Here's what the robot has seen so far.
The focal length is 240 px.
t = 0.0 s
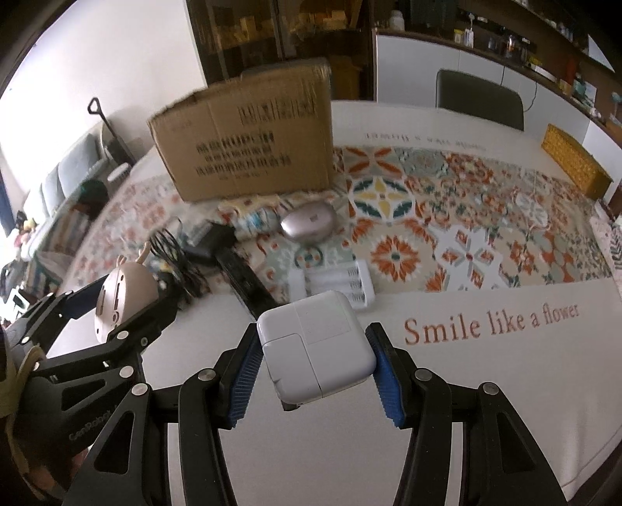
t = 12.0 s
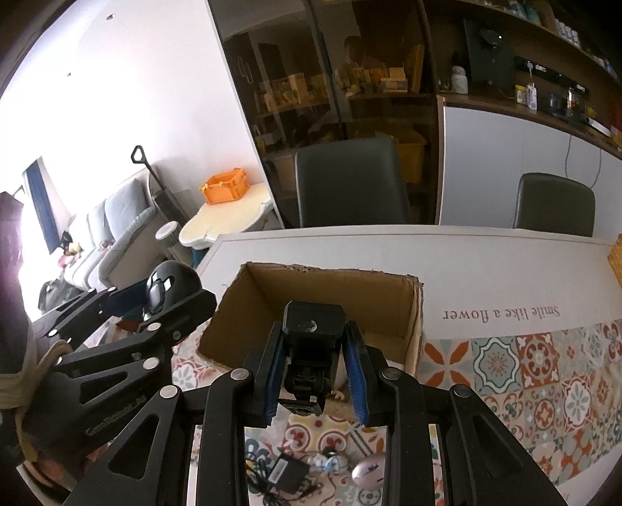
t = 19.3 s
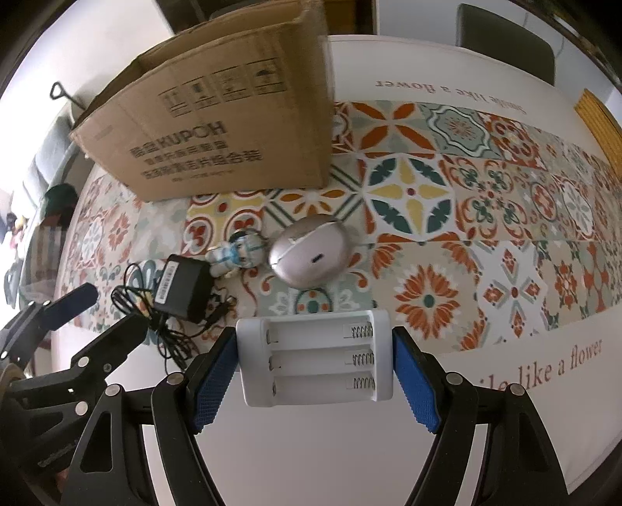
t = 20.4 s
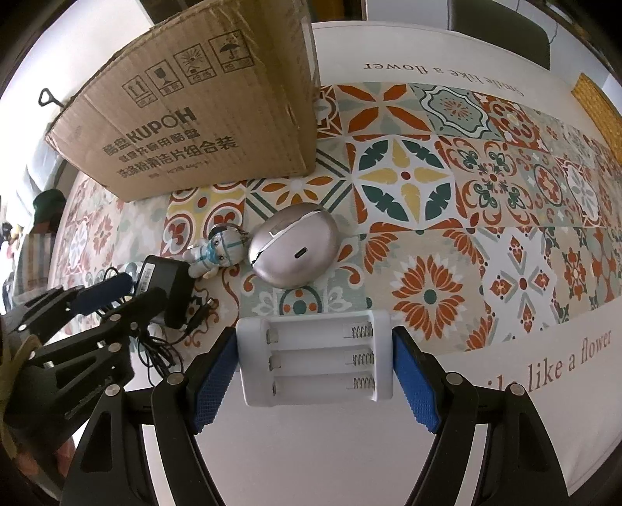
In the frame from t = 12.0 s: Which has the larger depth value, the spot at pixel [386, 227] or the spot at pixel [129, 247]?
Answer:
Checking the spot at pixel [386, 227] against the spot at pixel [129, 247], the farther from the camera turns out to be the spot at pixel [129, 247].
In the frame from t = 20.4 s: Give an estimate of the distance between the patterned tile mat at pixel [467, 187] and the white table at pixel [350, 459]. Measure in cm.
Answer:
From the patterned tile mat at pixel [467, 187] to the white table at pixel [350, 459] it is 23.5 centimetres.
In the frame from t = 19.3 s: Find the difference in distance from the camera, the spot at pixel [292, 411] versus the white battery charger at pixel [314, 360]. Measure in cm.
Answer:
The additional distance from the camera to the spot at pixel [292, 411], beyond the white battery charger at pixel [314, 360], is 5.3 centimetres.
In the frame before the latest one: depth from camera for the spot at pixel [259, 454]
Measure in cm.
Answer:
The spot at pixel [259, 454] sits 15.4 centimetres from the camera.
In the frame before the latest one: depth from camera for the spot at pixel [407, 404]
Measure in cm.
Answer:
The camera's distance to the spot at pixel [407, 404] comes out to 15.2 centimetres.
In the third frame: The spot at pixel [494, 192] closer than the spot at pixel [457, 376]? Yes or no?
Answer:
No.
